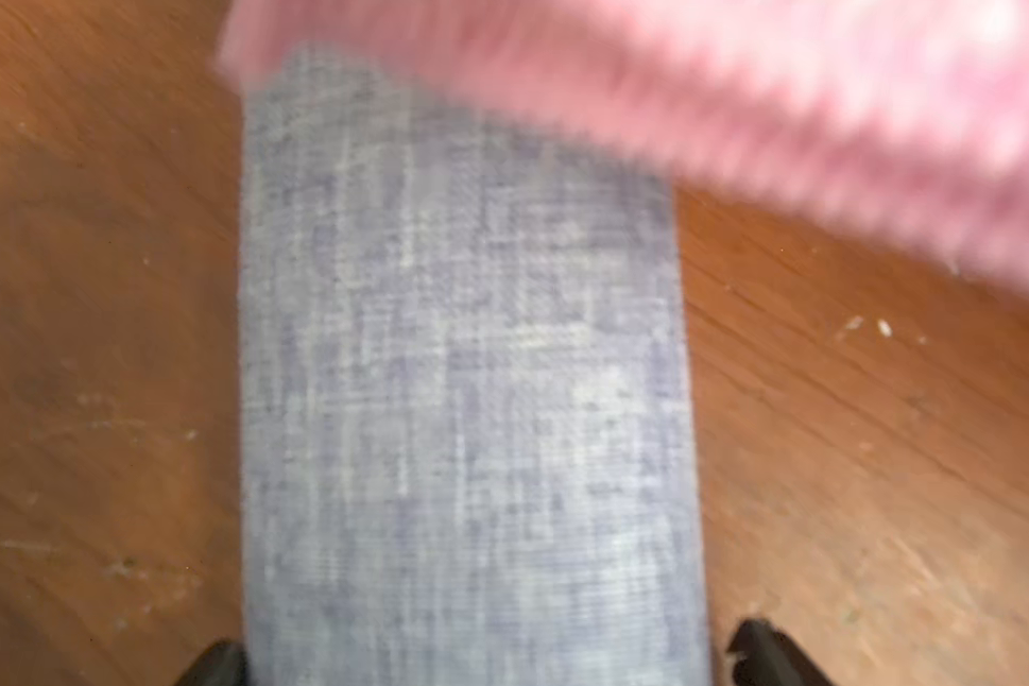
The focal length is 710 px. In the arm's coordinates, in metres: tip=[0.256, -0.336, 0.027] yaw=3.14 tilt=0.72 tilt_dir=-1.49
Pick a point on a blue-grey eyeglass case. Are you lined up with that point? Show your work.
Blue-grey eyeglass case: pixel (461, 371)
Spot straight below the gripper: (510, 643)
Gap right in the picture: about -0.004 m
Gap up in the picture: about 0.032 m
Picture right, in the arm's axes = (cos(yaw), sin(yaw)) = (cos(3.14), sin(3.14)) = (-1.000, 0.002)
Picture up, in the arm's axes = (-sin(yaw), cos(yaw)) = (-0.002, -1.000)
Move = gap right * picture right + gap up * picture up = -0.004 * (-1.000, 0.002) + 0.032 * (-0.002, -1.000) = (0.004, -0.032) m
Target = tip + move = (0.256, -0.336) + (0.004, -0.032) = (0.260, -0.368) m
Length of the move = sqrt(0.004^2 + (-0.032)^2) = 0.032 m
Lined up (within 0.02 m)? 0.032 >= 0.02, so no
